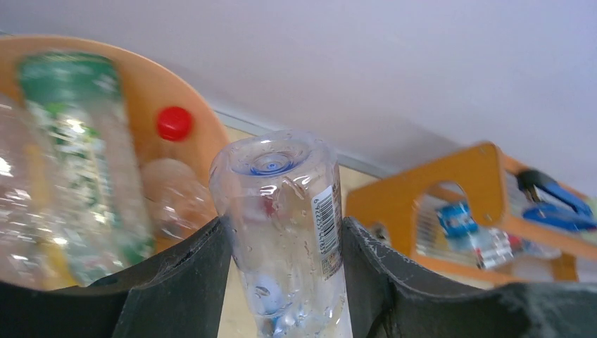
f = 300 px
Checking: how far is the point at (281, 72) from the point at (79, 94)? Give it in inches.

10.4 inches.

Taking 40 inches as the threshold, is the point at (369, 160) beyond it from the camera? Return a boolean.

False

Camera distance of the point at (538, 66)? Give it in inches.

13.9 inches.

Looking at this photo, what's the depth of the point at (281, 72)? Give it in inches.

16.8 inches.

How much is the distance from the point at (352, 25) to the point at (369, 160)? Give it in inches.

14.4 inches.

If I'm looking through this camera, how far away is the point at (341, 244)? Give it in inches.

5.4 inches.

So is the point at (171, 238) further from the camera than 20 inches, would you say? Return a boolean.

False

